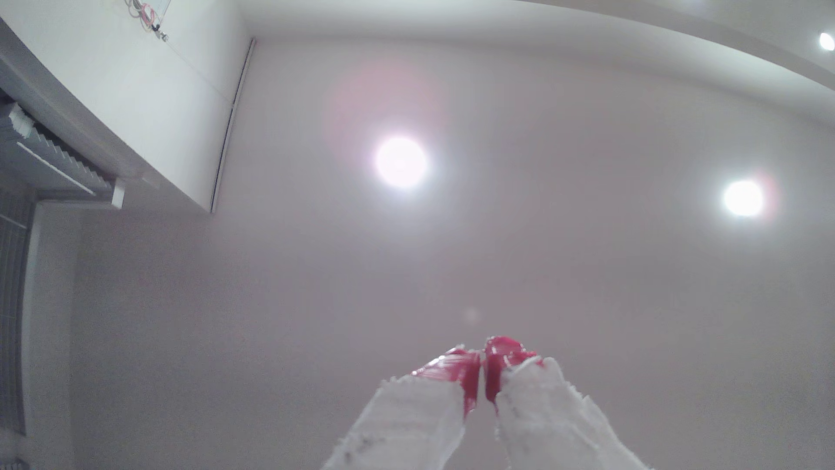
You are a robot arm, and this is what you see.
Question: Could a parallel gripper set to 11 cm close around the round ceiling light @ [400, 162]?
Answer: no

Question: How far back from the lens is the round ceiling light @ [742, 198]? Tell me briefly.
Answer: The round ceiling light @ [742, 198] sits about 161.5 cm away.

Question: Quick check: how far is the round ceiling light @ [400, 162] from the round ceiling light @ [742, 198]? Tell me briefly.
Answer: Estimated: 119.4 cm.

